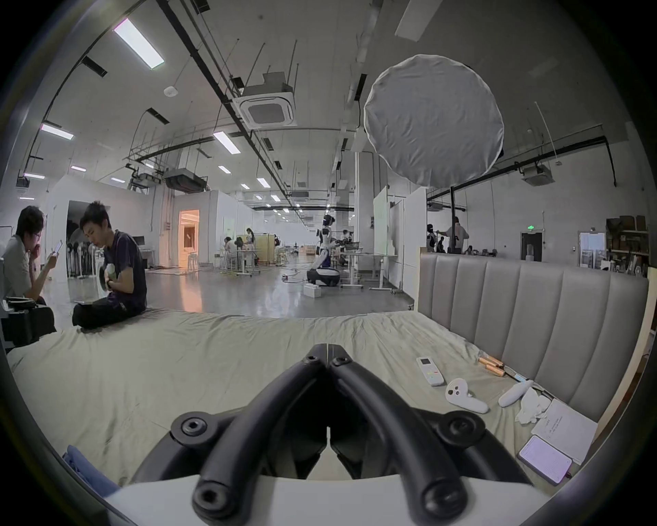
how far is it the surface at x=365, y=136 to the surface at x=476, y=376
Give it in inches.

~184.0 in

how far is it the surface at x=396, y=309 to the surface at x=474, y=309
Give it in inches.

~84.1 in

how far is it the surface at x=457, y=276 to the surface at x=222, y=183
Give it in inches.

~331.0 in

Distance of the surface at x=396, y=309 from camera < 70 in? True or false?

false

Quick one: depth of the surface at x=476, y=376? Give it in inches.

~16.2 in

What's the camera depth reading for the surface at x=457, y=276? Give it in inches.

~28.1 in

